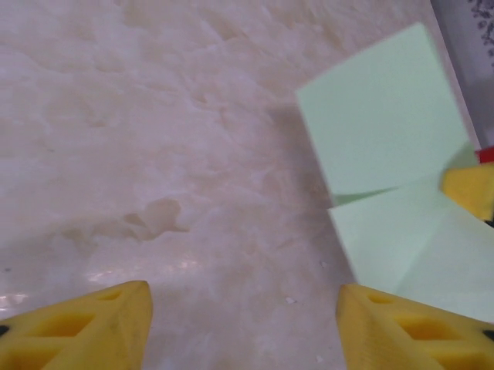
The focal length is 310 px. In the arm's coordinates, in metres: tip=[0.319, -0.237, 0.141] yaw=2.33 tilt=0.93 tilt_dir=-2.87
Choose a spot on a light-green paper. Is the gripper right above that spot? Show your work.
Light-green paper: at (378, 127)
Going straight down, the gripper lands at: (139, 294)
Error right in the picture ~ 0.127 m
Error up in the picture ~ 0.112 m
Picture right, in the arm's axes = (cos(yaw), sin(yaw)) = (cos(2.33), sin(2.33)) = (-0.688, 0.725)
Picture up, in the arm's axes = (-sin(yaw), cos(yaw)) = (-0.725, -0.688)
Move = error right * picture right + error up * picture up = 0.127 * (-0.688, 0.725) + 0.112 * (-0.725, -0.688) = (-0.169, 0.015) m
Target = tip + move = (0.319, -0.237) + (-0.169, 0.015) = (0.150, -0.222) m
Length of the move = sqrt((-0.169)**2 + 0.015**2) = 0.170 m
Lined up (within 0.02 m)? 0.170 >= 0.02, so no
